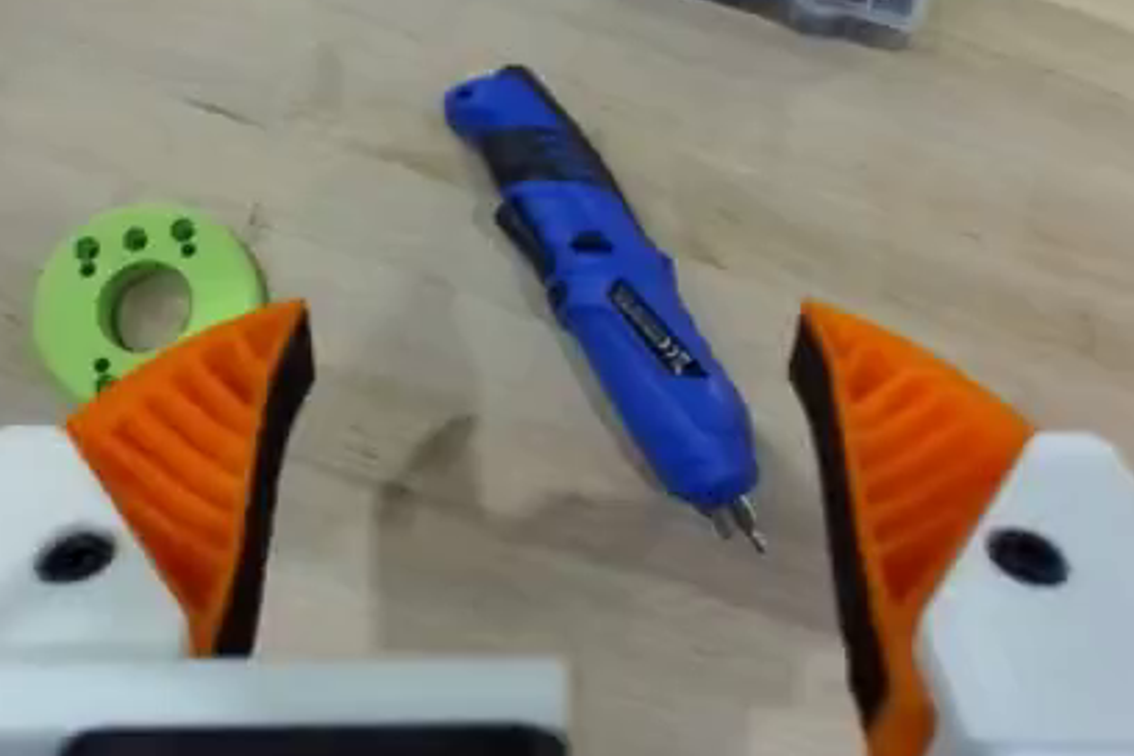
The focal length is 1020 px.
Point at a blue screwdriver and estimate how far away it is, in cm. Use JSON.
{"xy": [612, 309], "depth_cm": 38.2}
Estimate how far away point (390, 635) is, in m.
0.410
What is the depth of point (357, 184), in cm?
45.0
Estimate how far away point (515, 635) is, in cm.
41.4
